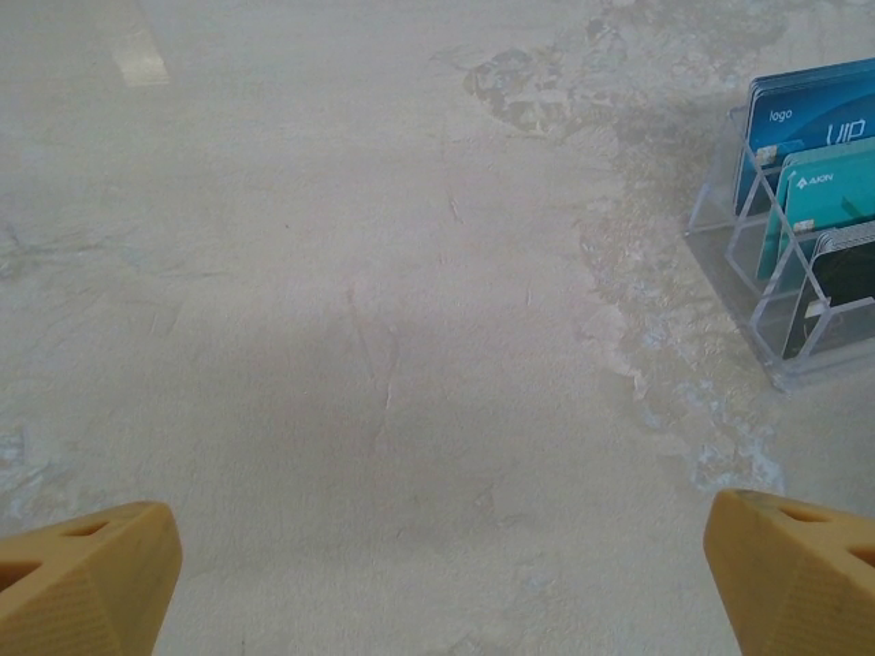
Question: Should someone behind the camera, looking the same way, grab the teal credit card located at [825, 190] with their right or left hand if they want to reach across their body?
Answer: Left.

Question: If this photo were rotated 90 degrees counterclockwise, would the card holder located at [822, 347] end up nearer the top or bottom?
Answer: Top.

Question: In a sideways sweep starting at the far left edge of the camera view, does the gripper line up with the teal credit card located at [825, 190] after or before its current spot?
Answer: After.

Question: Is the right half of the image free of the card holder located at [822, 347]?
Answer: No.

